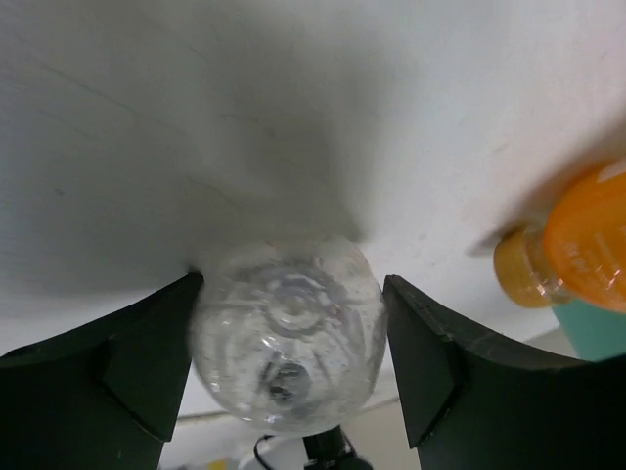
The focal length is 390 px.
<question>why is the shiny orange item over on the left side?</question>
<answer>it's actually on the right side, not the left.</answer>
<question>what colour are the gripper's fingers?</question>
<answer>they're black.</answer>
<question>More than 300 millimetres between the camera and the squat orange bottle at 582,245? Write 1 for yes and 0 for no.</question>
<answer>0</answer>
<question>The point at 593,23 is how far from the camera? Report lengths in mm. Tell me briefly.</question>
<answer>About 95 millimetres from the camera.</answer>
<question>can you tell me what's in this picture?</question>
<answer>a gripper is holding a clear, see-through object over a pale surface, with a shiny orange item lying off to the right.</answer>
